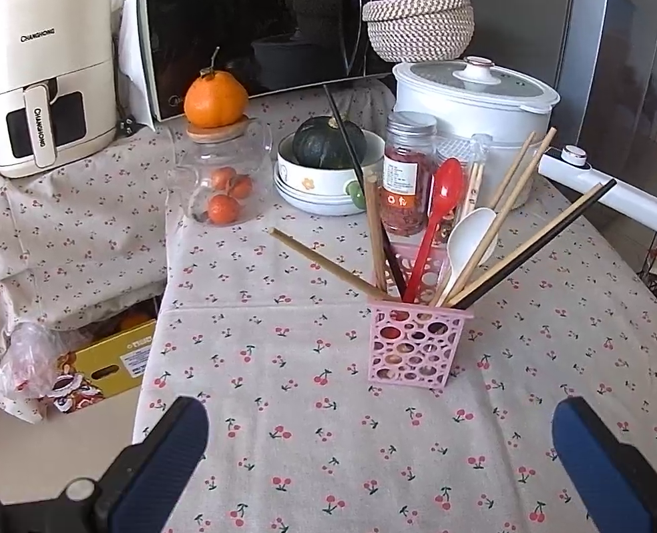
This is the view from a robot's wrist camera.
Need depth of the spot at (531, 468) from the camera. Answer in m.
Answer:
0.27 meters
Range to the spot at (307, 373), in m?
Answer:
0.36 meters
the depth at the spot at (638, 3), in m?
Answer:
0.52 meters
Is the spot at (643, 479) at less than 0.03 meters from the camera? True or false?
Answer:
false
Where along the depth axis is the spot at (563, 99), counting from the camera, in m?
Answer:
0.62 meters
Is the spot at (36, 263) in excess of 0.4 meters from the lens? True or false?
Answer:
true
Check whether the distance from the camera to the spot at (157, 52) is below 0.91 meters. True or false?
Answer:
true
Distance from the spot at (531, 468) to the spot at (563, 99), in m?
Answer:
0.64 meters
